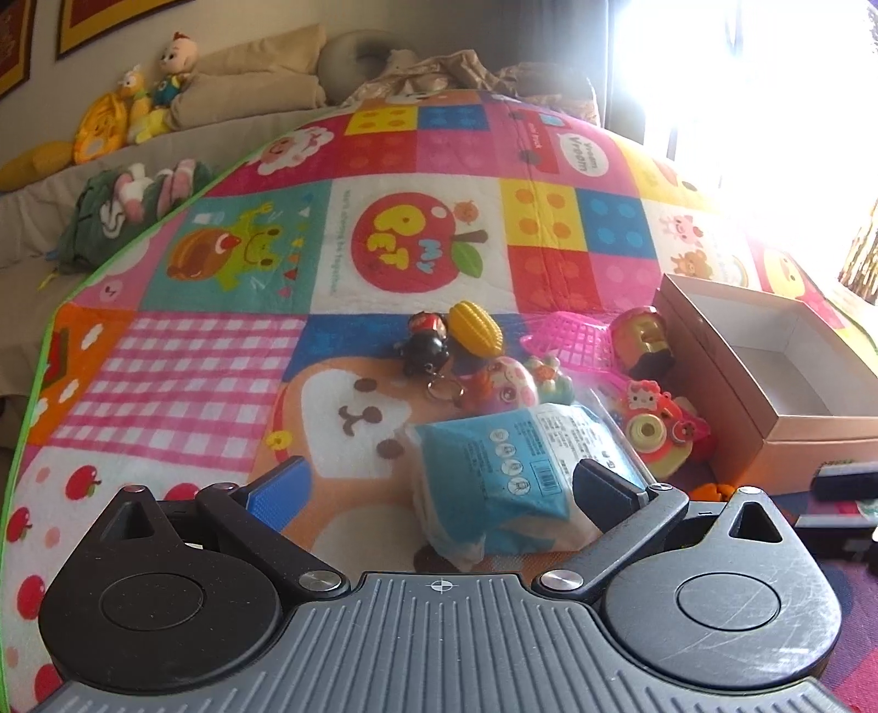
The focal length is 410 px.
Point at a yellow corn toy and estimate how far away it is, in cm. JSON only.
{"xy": [475, 328], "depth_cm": 31.6}
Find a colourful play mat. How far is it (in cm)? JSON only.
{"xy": [220, 357], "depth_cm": 31.0}
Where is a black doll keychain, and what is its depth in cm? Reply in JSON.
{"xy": [426, 346], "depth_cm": 28.9}
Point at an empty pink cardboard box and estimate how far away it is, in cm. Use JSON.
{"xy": [769, 373], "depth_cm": 31.3}
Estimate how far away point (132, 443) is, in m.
0.216
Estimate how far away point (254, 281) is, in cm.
39.1
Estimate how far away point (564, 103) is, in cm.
62.0
